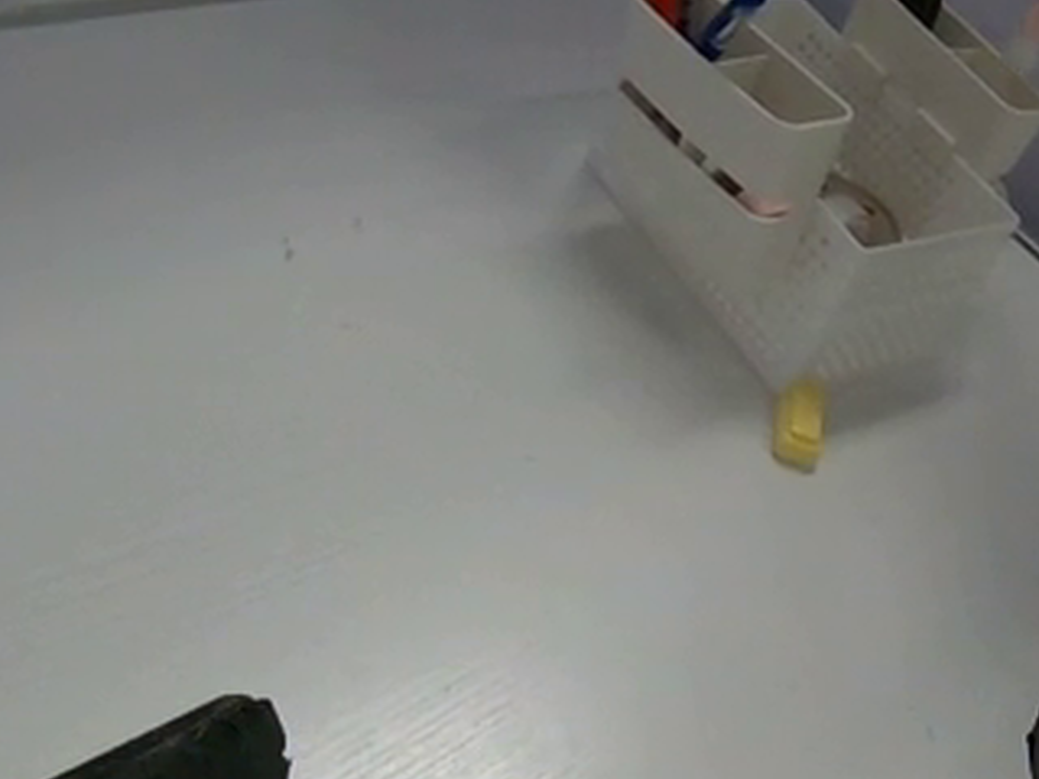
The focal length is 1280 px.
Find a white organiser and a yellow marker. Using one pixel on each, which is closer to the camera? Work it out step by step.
White organiser: pixel (719, 157), depth ≈ 57.7 cm
Yellow marker: pixel (800, 407), depth ≈ 63.5 cm
Depths: 57.7 < 63.5
Answer: white organiser
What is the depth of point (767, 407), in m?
0.648
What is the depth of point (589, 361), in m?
0.622
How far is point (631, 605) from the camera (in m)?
0.539
